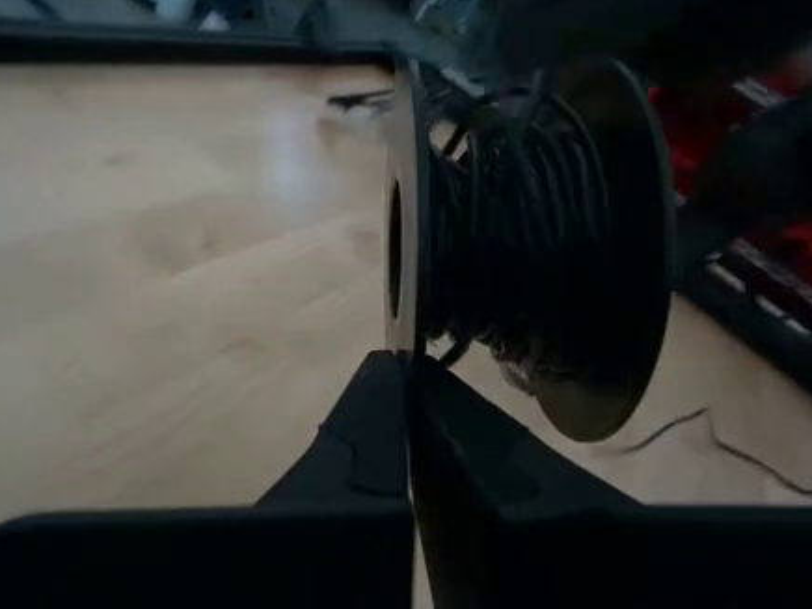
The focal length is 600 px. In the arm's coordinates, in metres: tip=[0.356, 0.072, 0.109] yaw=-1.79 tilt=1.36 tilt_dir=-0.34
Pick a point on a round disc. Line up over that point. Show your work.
Round disc: pixel (587, 405)
Where the gripper would land: below the picture
Gap right in the picture ≈ 0.034 m
Gap up in the picture ≈ 0.001 m
Picture right, in the arm's axes = (cos(yaw), sin(yaw)) = (cos(-1.79), sin(-1.79)) = (-0.217, -0.976)
Picture up, in the arm's axes = (-sin(yaw), cos(yaw)) = (0.976, -0.217)
Move = gap right × picture right + gap up × picture up = 0.034 × (-0.217, -0.976) + 0.001 × (0.976, -0.217) = (-0.006, -0.033) m
Target = tip + move = (0.356, 0.072) + (-0.006, -0.033) = (0.350, 0.039) m
Distance to move = √((-0.006)² + (-0.033)²) = 0.034 m
Lined up to begin with (within 0.02 m)? 0.034 ≥ 0.02, so no
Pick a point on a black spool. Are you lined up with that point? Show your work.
Black spool: pixel (567, 313)
Where the gripper would land: below the picture
Gap right in the picture ≈ 0.021 m
Gap up in the picture ≈ 0.009 m
Picture right, in the arm's axes = (cos(yaw), sin(yaw)) = (cos(-1.79), sin(-1.79)) = (-0.217, -0.976)
Picture up, in the arm's axes = (-sin(yaw), cos(yaw)) = (0.976, -0.217)
Move = gap right × picture right + gap up × picture up = 0.021 × (-0.217, -0.976) + 0.009 × (0.976, -0.217) = (0.004, -0.022) m
Target = tip + move = (0.356, 0.072) + (0.004, -0.022) = (0.360, 0.050) m
Distance to move = √(0.004² + (-0.022)²) = 0.022 m
Lined up (within 0.02 m)? 0.022 ≥ 0.02, so no
